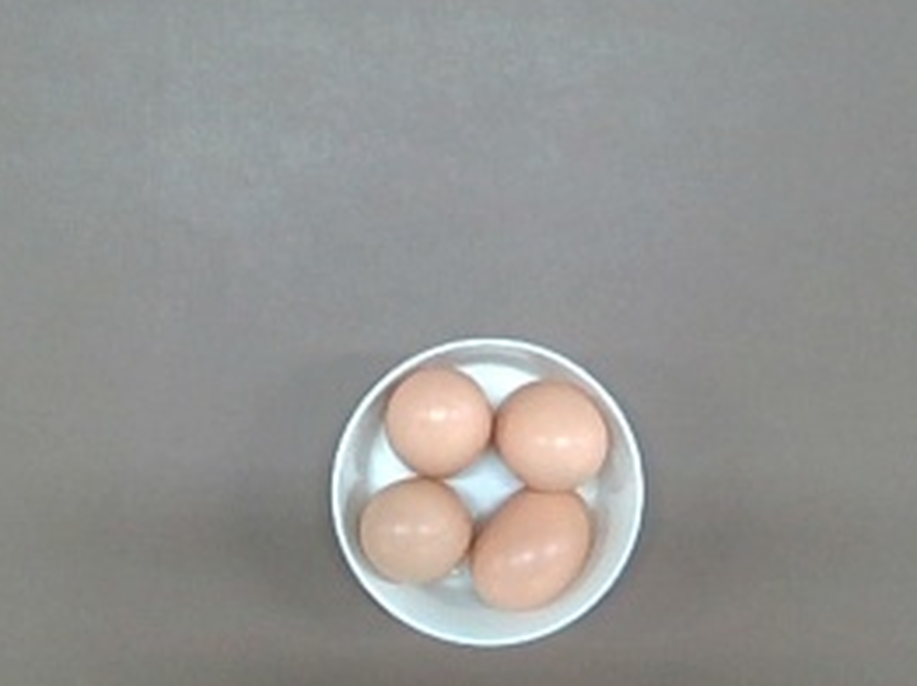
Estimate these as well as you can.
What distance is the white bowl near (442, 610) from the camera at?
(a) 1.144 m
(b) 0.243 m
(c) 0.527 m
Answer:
c
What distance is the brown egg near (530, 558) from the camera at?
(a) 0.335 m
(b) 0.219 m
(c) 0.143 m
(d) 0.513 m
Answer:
d
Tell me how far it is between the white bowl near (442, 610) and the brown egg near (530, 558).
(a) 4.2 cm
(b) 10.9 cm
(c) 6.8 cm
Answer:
a
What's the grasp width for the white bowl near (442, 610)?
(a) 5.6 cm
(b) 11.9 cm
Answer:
b
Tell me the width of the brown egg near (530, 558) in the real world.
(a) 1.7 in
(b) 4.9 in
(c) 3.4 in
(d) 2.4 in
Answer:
a
